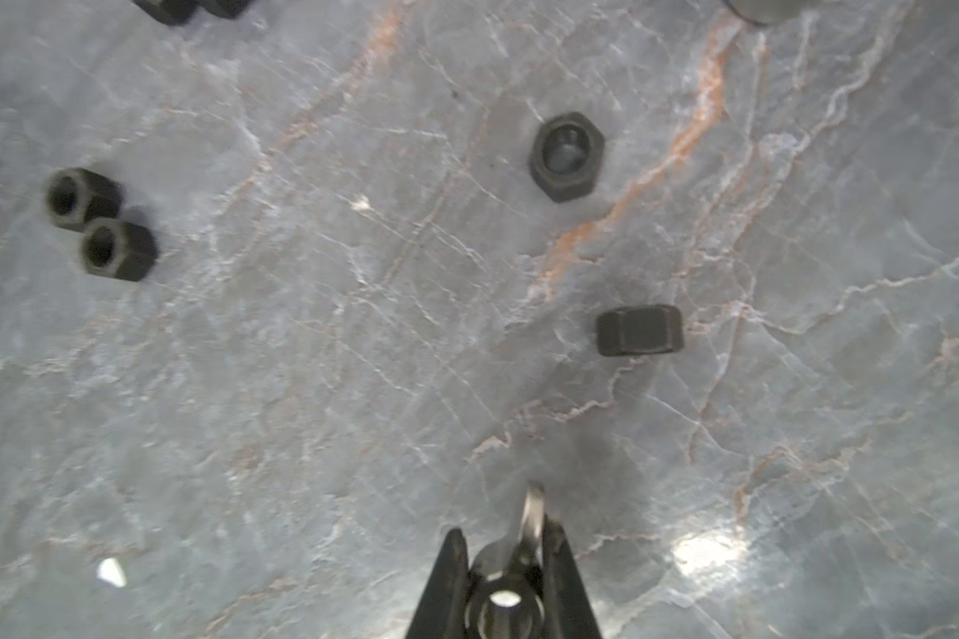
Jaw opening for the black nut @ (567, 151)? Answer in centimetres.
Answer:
2.0 cm
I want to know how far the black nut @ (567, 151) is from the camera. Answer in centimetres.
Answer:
12.1 cm
